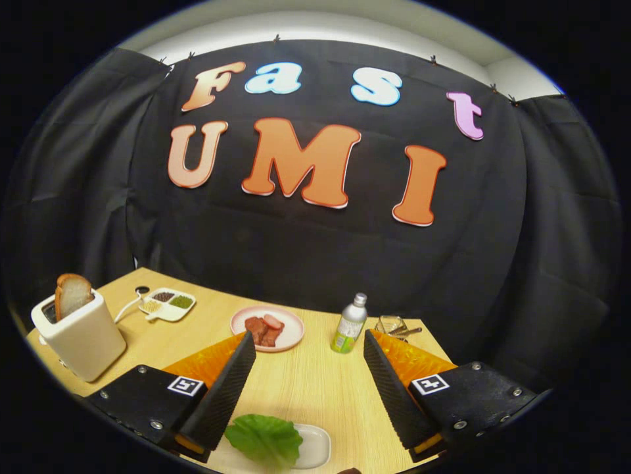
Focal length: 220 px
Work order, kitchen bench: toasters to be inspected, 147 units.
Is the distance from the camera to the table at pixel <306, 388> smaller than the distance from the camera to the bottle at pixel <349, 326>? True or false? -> true
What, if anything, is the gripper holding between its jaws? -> Nothing; the jaws are open
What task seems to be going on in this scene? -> Preparing food, perhaps a sandwich
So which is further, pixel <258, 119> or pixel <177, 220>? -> pixel <177, 220>
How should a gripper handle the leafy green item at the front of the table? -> Pinch it gently so the soft leaf doesn't tear or get crushed.
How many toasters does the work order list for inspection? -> 147 units
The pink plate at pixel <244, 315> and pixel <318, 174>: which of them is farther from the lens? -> pixel <318, 174>
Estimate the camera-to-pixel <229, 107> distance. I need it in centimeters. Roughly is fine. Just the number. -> 63
